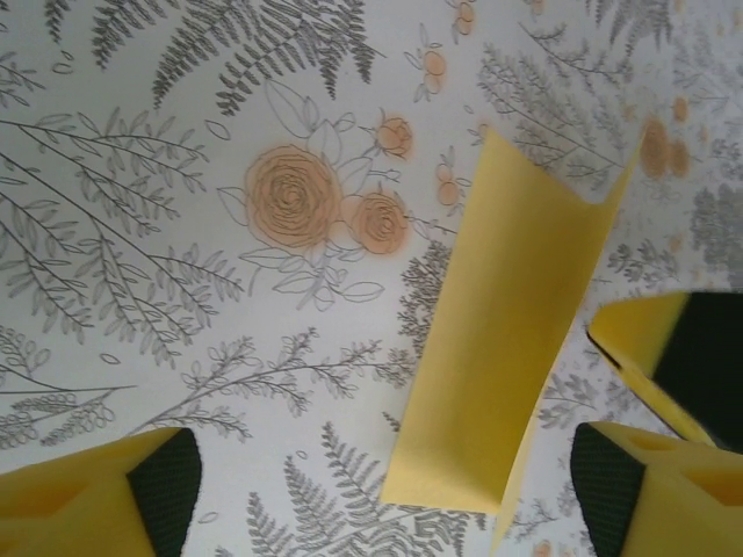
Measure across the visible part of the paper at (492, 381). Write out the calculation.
Physical span ≈ 18.9 cm
Opposite edges: (455, 509), (551, 179)
Span in the image = √((551 − 455)² + (509 − 179)²) = 344 px
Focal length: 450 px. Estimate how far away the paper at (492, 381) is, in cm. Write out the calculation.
Distance from the camera = focal length × physical span / span in the image = 450 × 18.9 / 344 = 24.7 cm
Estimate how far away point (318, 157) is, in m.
0.181
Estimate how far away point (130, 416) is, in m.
0.146
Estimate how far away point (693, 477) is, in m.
0.069
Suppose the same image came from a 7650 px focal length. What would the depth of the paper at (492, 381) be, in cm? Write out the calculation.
Distance from the camera = focal length × physical span / span in the image = 7650 × 18.9 / 344 = 420.3 cm
